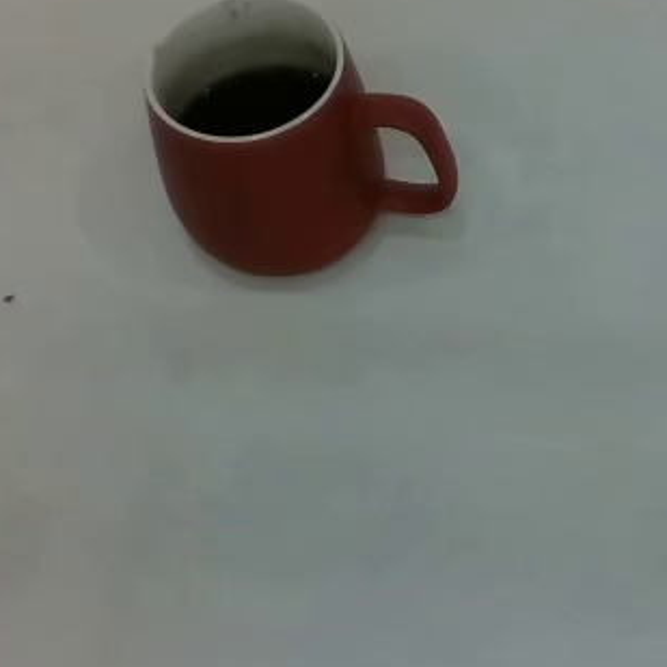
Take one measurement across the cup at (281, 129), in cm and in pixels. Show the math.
True size ≈ 9.4 cm
Edges: (164, 187), (364, 89)
Size in pixels = sqrt((364 - 164)^2 + (187 - 89)^2) = 223 px
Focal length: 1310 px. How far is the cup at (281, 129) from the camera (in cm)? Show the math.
Distance from the camera = focal length * true size / size in pixels = 1310 * 9.4 / 223 = 55.2 cm
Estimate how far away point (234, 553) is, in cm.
51.5
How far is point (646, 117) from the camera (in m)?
0.621
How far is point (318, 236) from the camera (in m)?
0.558
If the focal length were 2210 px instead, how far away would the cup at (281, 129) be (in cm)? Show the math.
Distance from the camera = focal length * true size / size in pixels = 2210 * 9.4 / 223 = 93.2 cm
